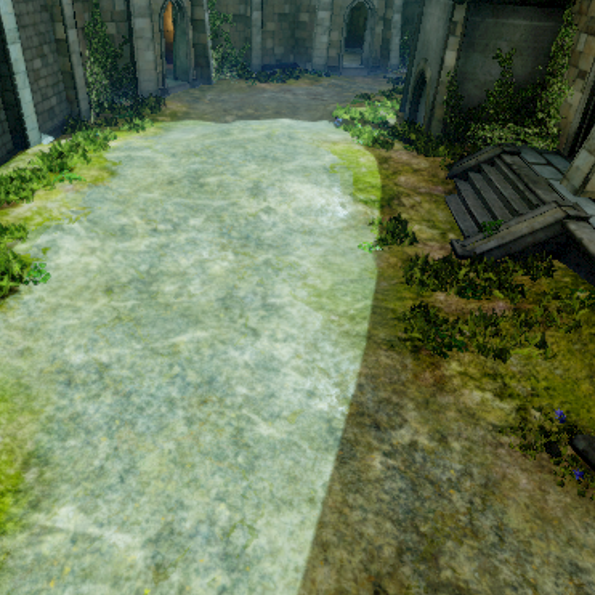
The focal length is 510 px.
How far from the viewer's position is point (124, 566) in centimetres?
535

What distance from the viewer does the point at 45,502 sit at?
5738 mm

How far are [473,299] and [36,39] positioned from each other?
1415cm

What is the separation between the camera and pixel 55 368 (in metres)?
7.24

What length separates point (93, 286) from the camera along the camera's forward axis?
8725mm

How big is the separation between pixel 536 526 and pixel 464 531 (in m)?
0.87

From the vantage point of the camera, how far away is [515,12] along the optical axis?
535 inches

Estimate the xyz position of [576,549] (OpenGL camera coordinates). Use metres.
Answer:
(2.96, -2.61, -6.29)

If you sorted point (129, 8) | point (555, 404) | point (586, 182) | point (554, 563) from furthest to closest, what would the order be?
1. point (129, 8)
2. point (586, 182)
3. point (555, 404)
4. point (554, 563)

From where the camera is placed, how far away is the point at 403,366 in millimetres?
8167

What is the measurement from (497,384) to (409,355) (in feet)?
4.21

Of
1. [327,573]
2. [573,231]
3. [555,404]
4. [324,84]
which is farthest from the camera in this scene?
[324,84]

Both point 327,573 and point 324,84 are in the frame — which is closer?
point 327,573

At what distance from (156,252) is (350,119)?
452 inches

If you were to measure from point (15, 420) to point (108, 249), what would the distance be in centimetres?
399

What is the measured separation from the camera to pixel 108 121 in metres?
16.4

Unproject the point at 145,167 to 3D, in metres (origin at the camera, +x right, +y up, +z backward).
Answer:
(-3.94, 3.39, -12.60)

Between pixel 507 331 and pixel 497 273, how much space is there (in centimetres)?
163

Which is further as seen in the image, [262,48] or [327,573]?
[262,48]

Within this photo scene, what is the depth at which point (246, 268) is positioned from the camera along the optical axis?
32.4 feet

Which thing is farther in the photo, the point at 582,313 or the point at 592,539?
the point at 582,313

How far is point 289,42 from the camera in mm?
27044

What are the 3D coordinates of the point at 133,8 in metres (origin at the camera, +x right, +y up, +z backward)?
(-6.24, 11.03, -17.68)
